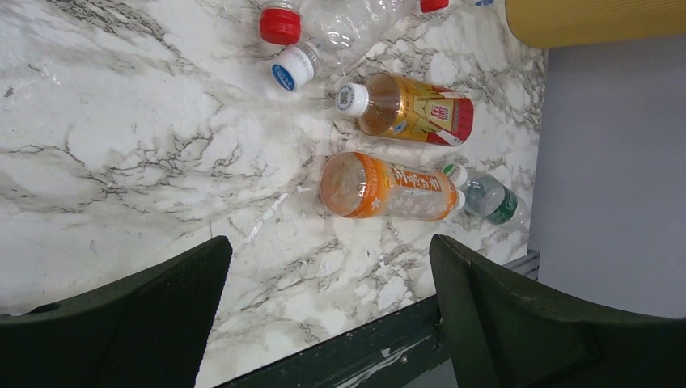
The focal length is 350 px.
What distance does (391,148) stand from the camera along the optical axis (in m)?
0.435

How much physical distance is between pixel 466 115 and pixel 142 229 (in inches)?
13.96

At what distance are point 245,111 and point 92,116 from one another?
110 millimetres

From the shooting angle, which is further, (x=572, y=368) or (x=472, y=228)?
(x=472, y=228)

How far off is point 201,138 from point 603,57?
2.574ft

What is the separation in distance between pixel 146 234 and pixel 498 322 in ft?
0.839

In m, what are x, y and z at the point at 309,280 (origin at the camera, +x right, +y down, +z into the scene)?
(-0.039, 0.088, 0.373)

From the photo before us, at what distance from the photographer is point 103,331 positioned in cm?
6.9

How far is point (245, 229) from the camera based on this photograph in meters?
0.316

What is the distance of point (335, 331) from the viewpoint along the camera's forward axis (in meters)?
0.409

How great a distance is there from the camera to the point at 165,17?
0.822 ft

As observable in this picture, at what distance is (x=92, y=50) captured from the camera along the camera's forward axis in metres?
0.225

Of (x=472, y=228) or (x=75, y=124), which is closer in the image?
(x=75, y=124)

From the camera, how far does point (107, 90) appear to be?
0.233 metres

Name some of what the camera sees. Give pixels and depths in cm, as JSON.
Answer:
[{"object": "orange bottle", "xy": [388, 187], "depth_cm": 34.2}]

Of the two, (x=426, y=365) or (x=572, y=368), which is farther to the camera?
(x=426, y=365)

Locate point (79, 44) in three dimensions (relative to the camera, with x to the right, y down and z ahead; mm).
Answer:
(-170, -98, 221)

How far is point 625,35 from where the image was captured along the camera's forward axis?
546 millimetres
